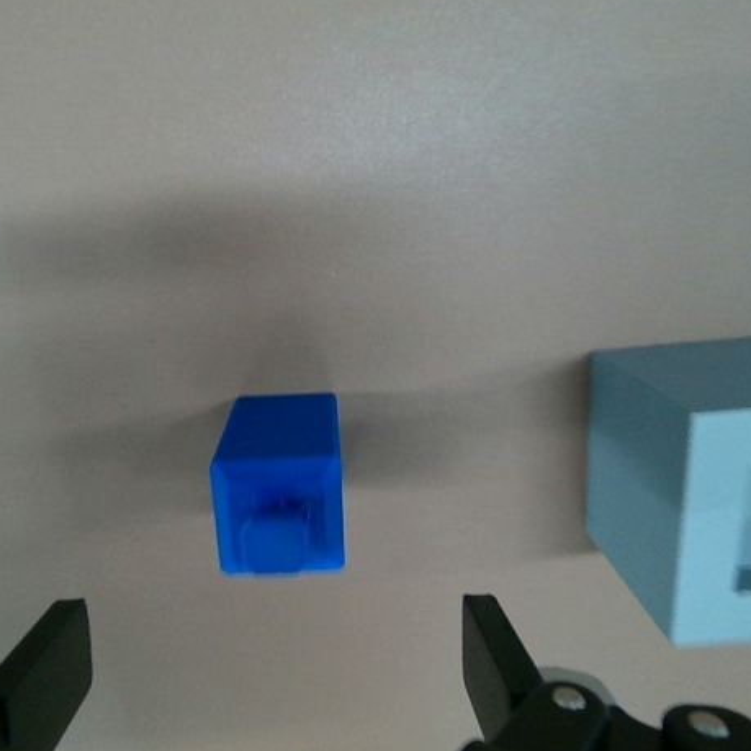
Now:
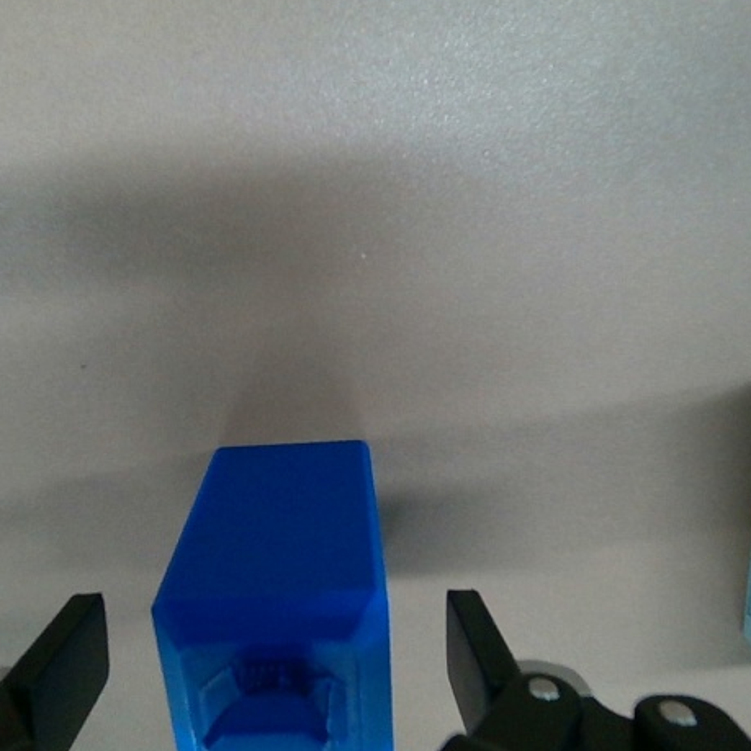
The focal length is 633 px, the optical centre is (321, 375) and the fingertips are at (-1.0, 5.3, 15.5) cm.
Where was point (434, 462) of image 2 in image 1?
[378, 407]
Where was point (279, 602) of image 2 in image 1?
[282, 461]
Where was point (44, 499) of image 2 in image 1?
[122, 431]
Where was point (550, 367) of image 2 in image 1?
[451, 345]
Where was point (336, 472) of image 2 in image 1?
[314, 408]
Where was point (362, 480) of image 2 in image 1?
[330, 411]
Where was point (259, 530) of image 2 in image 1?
[268, 433]
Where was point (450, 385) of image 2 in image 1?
[388, 357]
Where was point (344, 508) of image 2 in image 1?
[319, 423]
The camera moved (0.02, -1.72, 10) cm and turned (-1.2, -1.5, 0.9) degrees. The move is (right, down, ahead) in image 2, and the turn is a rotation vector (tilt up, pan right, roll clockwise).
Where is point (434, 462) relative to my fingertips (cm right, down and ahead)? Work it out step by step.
Same point in image 1: (378, 407)
Lens distortion: small
With the camera's turn undone = (378, 407) rotated by (1.2, 1.5, -0.9) degrees = (395, 393)
Disparity in y = 393 - 462 = -69 px
Pixels from centre = 393 - 375 = 18 px
Depth = (focal length · move down - pixels from centre · move ahead) / disparity = (633 · (-1.72) - 18 · 10) / (-69) = (-1088.76 - 180) / (-69) = -1268.76 / (-69) = 18.4 cm
Right of the camera = (x - centre x) · depth / focal length = (434 - 321) · 18.4 / 633 = 3.3 cm
Down from the camera = (y - centre y) · depth / focal length = (462 - 375) · 18.4 / 633 = 2.5 cm
From the fingertips = (right, down, depth) - fingertips = (3.3, 2.5, 18.4) - (-1.0, 5.3, 15.5) = (4.3, -2.8, 2.9) cm
Between the fingers? no
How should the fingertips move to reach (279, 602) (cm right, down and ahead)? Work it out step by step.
Same point in image 1: (282, 461)
Lens distortion: small
With the camera's turn undone = (282, 461) rotated by (1.2, 1.5, -0.9) degrees = (300, 448)
Disparity in y = 448 - 602 = -154 px
Pixels from centre = 448 - 375 = 73 px
Depth = (focal length · move down - pixels from centre · move ahead) / disparity = (633 · (-1.72) - 73 · 10) / (-154) = (-1088.76 - 730) / (-154) = -1818.76 / (-154) = 11.8 cm
Right of the camera = (x - centre x) · depth / focal length = (279 - 321) · 11.8 / 633 = -0.8 cm
Down from the camera = (y - centre y) · depth / focal length = (602 - 375) · 11.8 / 633 = 4.2 cm
From the fingertips = (right, down, depth) - fingertips = (-0.8, 4.2, 11.8) - (-1.0, 5.3, 15.5) = (0.2, -1.1, -3.7) cm
Between the fingers? maybe
